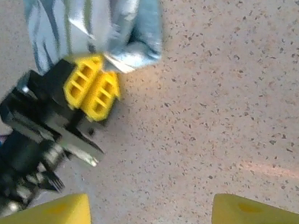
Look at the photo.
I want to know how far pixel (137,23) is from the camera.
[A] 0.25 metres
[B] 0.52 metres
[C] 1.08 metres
[A] 0.25 metres
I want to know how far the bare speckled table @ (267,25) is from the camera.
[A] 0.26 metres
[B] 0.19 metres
[B] 0.19 metres
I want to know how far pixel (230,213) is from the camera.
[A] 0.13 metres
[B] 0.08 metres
[B] 0.08 metres
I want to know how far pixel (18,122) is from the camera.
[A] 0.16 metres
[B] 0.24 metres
[B] 0.24 metres
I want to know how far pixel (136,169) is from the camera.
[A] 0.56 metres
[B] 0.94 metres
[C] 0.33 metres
[C] 0.33 metres
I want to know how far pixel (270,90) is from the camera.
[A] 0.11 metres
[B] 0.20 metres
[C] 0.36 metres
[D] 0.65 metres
[B] 0.20 metres
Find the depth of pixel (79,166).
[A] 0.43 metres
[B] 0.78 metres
[A] 0.43 metres
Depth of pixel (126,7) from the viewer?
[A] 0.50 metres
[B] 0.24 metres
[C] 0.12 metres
[B] 0.24 metres
